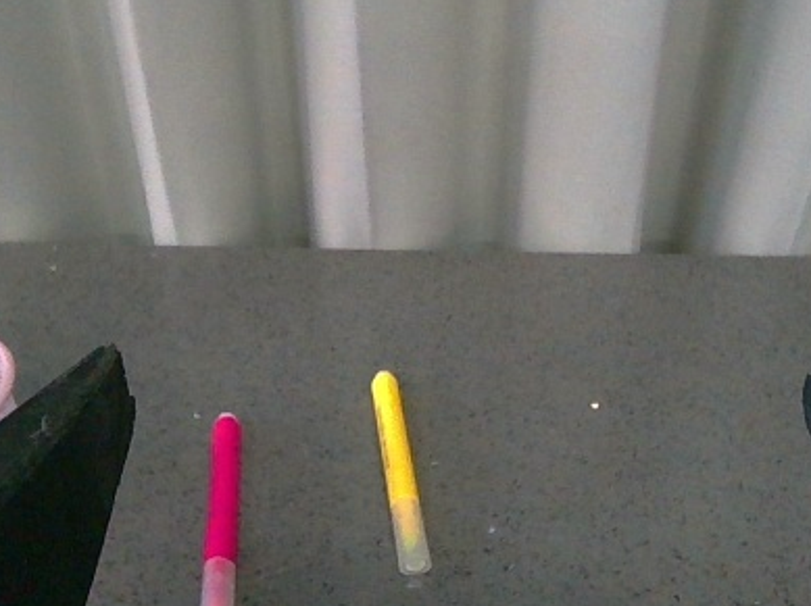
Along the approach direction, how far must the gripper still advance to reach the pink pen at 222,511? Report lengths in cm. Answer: approx. 21 centimetres
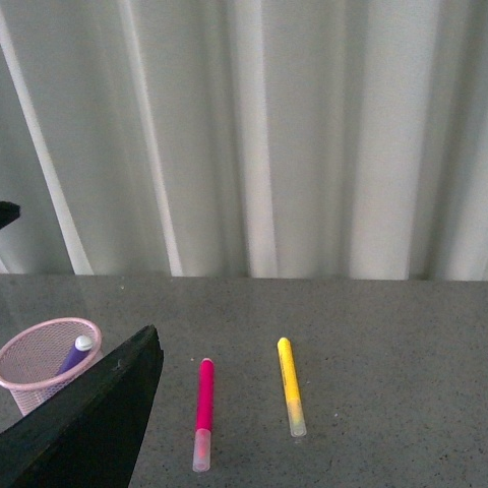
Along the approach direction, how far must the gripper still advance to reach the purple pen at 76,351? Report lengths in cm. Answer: approx. 20 centimetres
